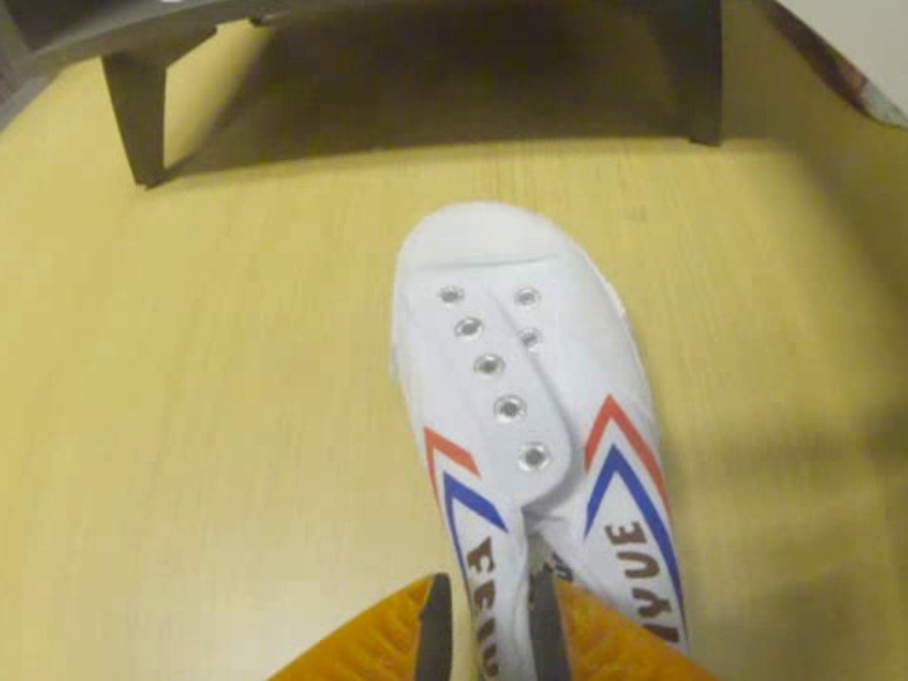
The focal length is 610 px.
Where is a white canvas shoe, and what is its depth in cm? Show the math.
Location: (520, 371)
Endpoints: (440, 508), (656, 452)
Size in pixels = √((656 − 440)² + (508 − 452)²) = 223 px
True size ≈ 6.4 cm
Depth = focal length × true size / size in pixels = 610 × 6.4 / 223 = 17.5 cm
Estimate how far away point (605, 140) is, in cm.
30.6
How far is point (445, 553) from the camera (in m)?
0.20
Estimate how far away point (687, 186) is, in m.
0.29
